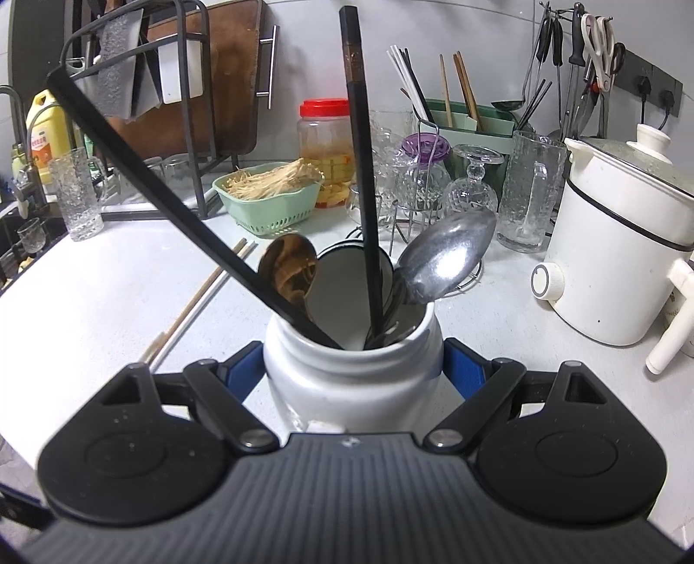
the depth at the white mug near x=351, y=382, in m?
It's 0.101 m away.

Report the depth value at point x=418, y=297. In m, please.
About 0.121 m from the camera.

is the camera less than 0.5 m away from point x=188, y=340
Yep.

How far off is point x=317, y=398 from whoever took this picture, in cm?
Roughly 10.1 cm from the viewpoint.

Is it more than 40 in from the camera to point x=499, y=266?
Nope.

